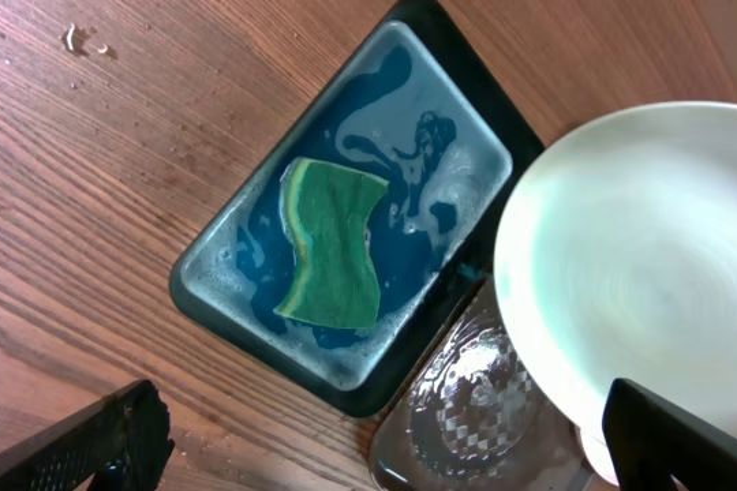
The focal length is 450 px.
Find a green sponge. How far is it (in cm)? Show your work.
Position in the image: (333, 192)
Edge pixels: (326, 325), (336, 165)
Size in pixels = √((336 - 326)² + (325 - 165)²) = 160 px
Physical size ≈ 11.8 cm
Depth = focal length × physical size / size in pixels = 450 × 11.8 / 160 = 33.2 cm
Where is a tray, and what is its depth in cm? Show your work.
Position in the image: (412, 120)
Edge pixels: (259, 357), (494, 81)
Size in pixels = √((494 - 259)² + (357 - 81)²) = 362 px
Physical size ≈ 29.9 cm
Depth = focal length × physical size / size in pixels = 450 × 29.9 / 362 = 37.2 cm
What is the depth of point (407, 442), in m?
0.397
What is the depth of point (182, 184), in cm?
29.0
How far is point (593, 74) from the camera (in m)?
0.440
